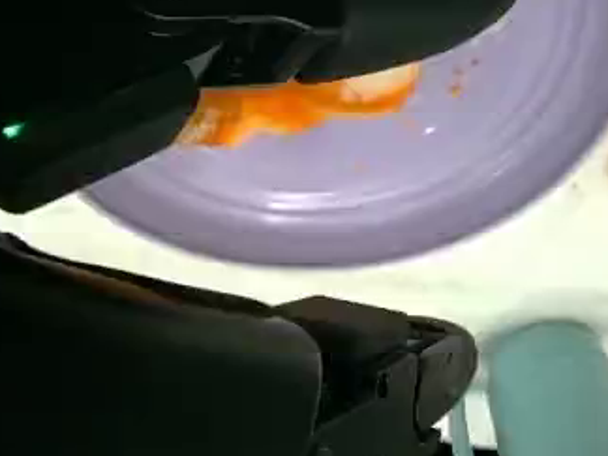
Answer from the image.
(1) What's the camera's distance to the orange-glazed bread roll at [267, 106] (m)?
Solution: about 0.233 metres
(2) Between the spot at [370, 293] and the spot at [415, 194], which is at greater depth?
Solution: the spot at [370, 293]
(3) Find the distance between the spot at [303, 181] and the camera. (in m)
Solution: about 0.290 metres
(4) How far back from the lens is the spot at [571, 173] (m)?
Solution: about 0.262 metres
